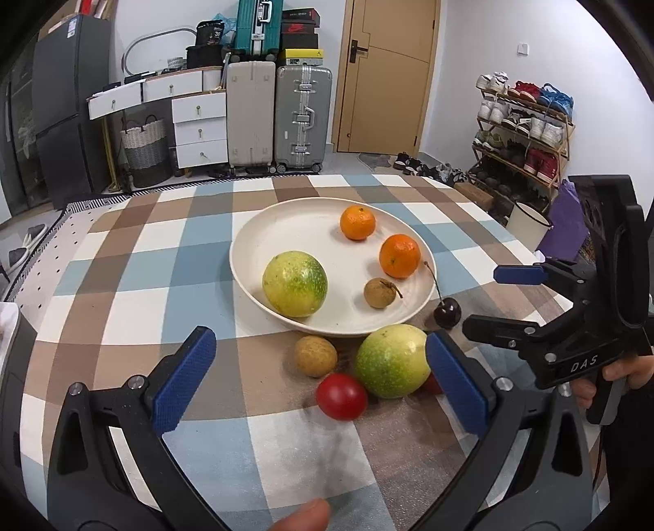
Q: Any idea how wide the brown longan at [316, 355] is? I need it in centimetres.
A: 3.3 cm
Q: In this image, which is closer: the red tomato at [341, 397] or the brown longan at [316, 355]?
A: the red tomato
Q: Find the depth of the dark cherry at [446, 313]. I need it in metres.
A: 0.221 m
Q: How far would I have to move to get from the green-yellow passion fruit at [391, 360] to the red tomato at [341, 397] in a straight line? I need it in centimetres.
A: 4.1 cm
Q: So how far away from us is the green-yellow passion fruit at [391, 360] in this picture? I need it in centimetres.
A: 15.1 cm
